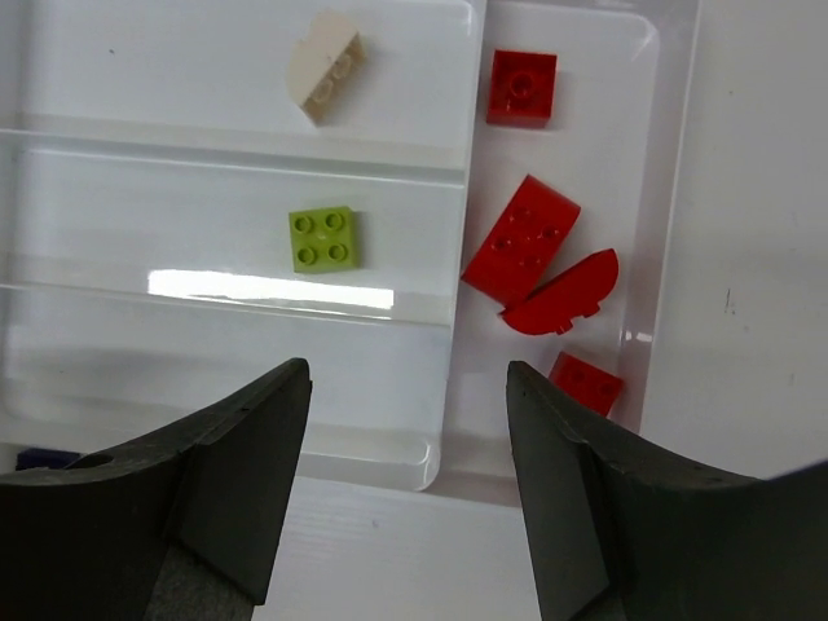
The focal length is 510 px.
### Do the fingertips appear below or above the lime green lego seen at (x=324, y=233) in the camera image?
Below.

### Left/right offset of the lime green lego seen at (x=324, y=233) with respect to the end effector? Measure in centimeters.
4.7 cm left.

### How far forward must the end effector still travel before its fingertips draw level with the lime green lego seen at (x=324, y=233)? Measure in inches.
4.6 in.

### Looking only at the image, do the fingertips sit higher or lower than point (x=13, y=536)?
Higher.

